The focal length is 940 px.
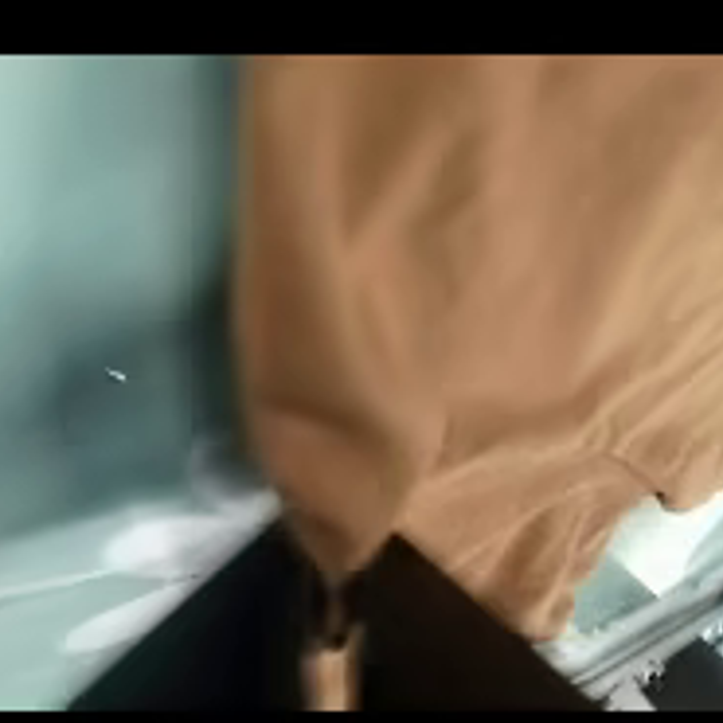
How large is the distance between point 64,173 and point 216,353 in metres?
0.041

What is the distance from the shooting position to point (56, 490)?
5.44 inches

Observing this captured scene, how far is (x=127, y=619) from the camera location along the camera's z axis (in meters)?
0.172

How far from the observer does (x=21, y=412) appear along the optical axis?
12.5cm

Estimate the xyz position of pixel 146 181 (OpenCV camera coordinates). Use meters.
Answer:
(-0.027, -0.022, 0.117)

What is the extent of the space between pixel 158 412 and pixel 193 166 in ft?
0.136

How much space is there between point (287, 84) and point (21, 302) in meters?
0.043

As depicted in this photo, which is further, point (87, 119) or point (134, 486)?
point (134, 486)

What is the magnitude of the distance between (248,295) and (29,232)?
0.035 m

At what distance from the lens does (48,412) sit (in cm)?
12.8

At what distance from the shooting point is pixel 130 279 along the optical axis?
124 millimetres

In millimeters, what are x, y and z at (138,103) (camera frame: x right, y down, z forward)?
(-26, -30, 110)

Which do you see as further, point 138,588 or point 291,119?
point 138,588

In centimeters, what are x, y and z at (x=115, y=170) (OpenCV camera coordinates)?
(-3.0, -2.3, 11.4)

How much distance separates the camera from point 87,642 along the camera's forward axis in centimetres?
16.9

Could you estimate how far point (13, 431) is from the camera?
0.413 feet

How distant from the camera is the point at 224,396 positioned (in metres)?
0.150

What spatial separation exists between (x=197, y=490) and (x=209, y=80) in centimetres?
7.5

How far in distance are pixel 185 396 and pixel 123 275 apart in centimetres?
2.7

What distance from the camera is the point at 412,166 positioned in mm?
141
